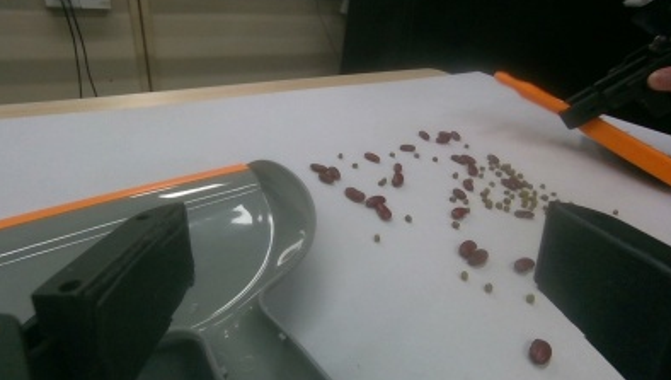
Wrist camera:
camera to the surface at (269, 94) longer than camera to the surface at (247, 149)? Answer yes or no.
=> Yes
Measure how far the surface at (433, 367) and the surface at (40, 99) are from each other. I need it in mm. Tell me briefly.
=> The straight-line distance between the surface at (433, 367) and the surface at (40, 99) is 1439 mm.
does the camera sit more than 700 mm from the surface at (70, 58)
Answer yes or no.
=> Yes
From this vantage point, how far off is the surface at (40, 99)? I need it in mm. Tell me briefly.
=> Measured from the camera, the surface at (40, 99) is 1149 mm away.
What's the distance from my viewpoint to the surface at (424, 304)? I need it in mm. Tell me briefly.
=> Seen from the camera, the surface at (424, 304) lies at a depth of 199 mm.
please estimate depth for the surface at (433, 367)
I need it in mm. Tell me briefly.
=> The surface at (433, 367) is at a depth of 168 mm.
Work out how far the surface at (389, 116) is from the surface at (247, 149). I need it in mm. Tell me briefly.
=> The distance separating the surface at (389, 116) and the surface at (247, 149) is roughly 185 mm.
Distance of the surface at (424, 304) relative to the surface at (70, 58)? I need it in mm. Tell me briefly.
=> The surface at (70, 58) and the surface at (424, 304) are 1383 mm apart.
